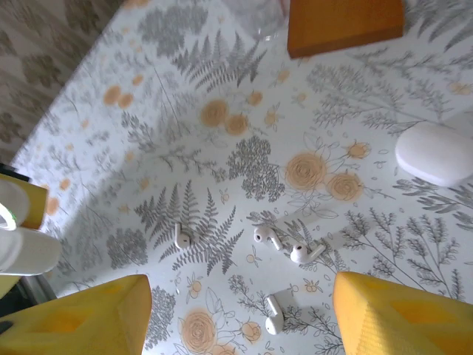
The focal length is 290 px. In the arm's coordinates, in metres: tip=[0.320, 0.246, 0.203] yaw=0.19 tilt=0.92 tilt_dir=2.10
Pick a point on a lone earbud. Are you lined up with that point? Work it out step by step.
Lone earbud: pixel (182, 237)
Where the gripper would land if lowered straight down: (328, 295)
Offset right in the picture ≈ -0.149 m
Offset up in the picture ≈ 0.064 m
Picture right, in the arm's axes = (cos(yaw), sin(yaw)) = (cos(0.19), sin(0.19)) = (0.982, 0.189)
Picture up, in the arm's axes = (-sin(yaw), cos(yaw)) = (-0.189, 0.982)
Move = offset right × picture right + offset up × picture up = -0.149 × (0.982, 0.189) + 0.064 × (-0.189, 0.982) = (-0.158, 0.035) m
Target = tip + move = (0.320, 0.246) + (-0.158, 0.035) = (0.162, 0.281) m
Length of the move = √((-0.158)² + 0.035²) = 0.162 m
Lined up (within 0.02 m)? 0.162 ≥ 0.02, so no
